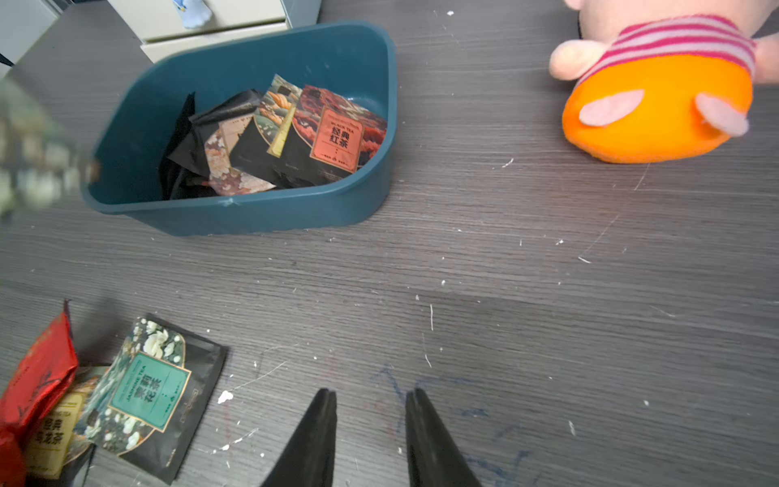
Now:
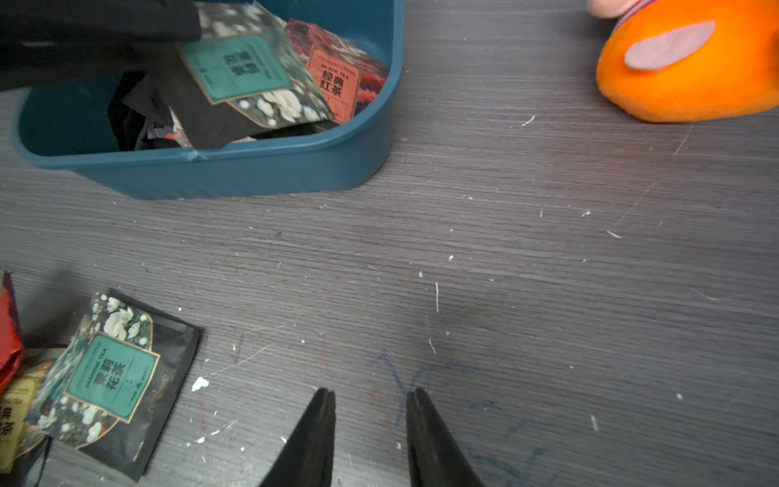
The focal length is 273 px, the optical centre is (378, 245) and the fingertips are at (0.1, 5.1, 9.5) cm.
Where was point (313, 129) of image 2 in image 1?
[324, 175]
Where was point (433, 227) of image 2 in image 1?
[427, 255]
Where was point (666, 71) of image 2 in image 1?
[611, 127]
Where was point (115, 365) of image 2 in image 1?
[152, 380]
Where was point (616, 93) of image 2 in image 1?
[578, 142]
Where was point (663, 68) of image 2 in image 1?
[607, 125]
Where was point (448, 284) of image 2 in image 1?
[441, 306]
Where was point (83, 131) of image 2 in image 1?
[135, 181]
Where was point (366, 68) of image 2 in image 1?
[368, 123]
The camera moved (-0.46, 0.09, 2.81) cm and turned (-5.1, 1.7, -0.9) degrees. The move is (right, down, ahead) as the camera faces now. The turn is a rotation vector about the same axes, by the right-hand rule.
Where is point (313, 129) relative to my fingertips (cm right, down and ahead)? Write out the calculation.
In image 1: (324, 175)
Lens distortion: small
Corrected for the turn = (324, 175) rotated by (5.1, -1.7, 0.9) degrees = (315, 147)
Shift in y = 147 - 129 = 18 px
Pixels from centre = 147 - 245 = -98 px
Depth = (focal length * move down - pixels from centre * move ahead) / shift = (273 * 0.09 - (-98) * 2.81) / 18 = (24.57 - (-275.38)) / 18 = 299.95 / 18 = 16.7 cm
Right of the camera: about -4.0 cm
Down from the camera: about -6.6 cm
From the fingertips = (right, down, depth) - fingertips = (-4.0, -6.6, 16.7) - (0.1, 5.1, 9.5) = (-4.1, -11.7, 7.2) cm
Between the fingers? no
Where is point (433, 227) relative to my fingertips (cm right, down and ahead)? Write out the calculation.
In image 1: (427, 255)
Lens distortion: small
Corrected for the turn = (427, 255) rotated by (5.1, -1.7, 0.9) degrees = (419, 231)
Shift in x = 419 - 433 = -14 px
Pixels from centre = 419 - 378 = 41 px
Depth = (focal length * move right - pixels from centre * move ahead) / shift = (273 * (-0.46) - 41 * 2.81) / (-14) = (-125.58 - 115.21) / (-14) = -240.79 / (-14) = 17.2 cm
Right of the camera = (x - centre x) * depth / focal length = (433 - 378) * 17.2 / 273 = 3.5 cm
Down from the camera = (y - centre y) * depth / focal length = (227 - 245) * 17.2 / 273 = -1.1 cm
From the fingertips = (right, down, depth) - fingertips = (3.5, -1.1, 17.2) - (0.1, 5.1, 9.5) = (3.4, -6.2, 7.7) cm
Between the fingers? no
